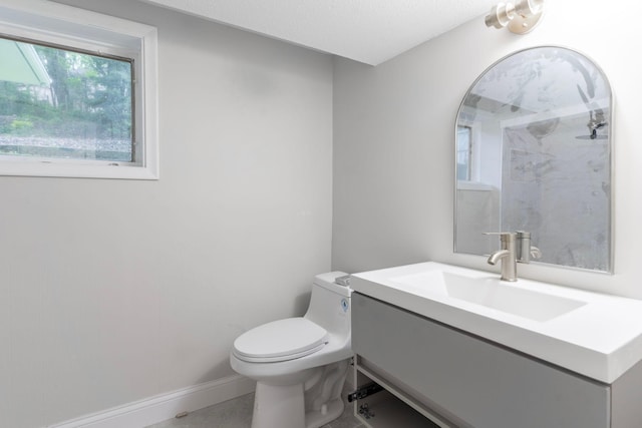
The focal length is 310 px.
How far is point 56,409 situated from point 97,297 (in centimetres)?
52

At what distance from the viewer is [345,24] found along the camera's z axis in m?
1.36

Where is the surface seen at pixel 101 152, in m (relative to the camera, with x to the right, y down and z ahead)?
(-1.11, -0.31, 1.57)

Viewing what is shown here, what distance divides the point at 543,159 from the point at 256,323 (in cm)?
168

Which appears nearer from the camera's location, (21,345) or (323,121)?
(21,345)

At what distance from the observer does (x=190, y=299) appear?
1712 mm

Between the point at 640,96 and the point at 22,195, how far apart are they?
2267mm

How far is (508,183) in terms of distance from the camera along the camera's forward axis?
119 cm

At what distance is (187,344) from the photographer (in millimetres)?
1708

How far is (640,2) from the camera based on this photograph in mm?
883

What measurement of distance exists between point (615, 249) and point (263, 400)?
1489 mm

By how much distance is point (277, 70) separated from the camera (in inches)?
76.2

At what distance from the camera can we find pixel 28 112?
1418 mm

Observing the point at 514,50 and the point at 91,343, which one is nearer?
the point at 514,50

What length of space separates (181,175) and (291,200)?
0.67m

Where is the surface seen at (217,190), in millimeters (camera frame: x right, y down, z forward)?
(-590, -131, 1769)

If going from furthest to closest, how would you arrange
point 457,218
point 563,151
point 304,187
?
point 304,187 → point 457,218 → point 563,151

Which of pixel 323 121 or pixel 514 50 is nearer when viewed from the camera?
pixel 514 50

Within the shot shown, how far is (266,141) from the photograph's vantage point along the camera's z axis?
1.91 m

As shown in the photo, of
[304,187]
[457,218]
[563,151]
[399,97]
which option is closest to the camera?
[563,151]

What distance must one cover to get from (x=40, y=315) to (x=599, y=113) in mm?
2285

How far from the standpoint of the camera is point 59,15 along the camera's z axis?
137 centimetres

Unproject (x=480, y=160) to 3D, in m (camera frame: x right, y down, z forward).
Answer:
(0.66, -0.22, 1.28)
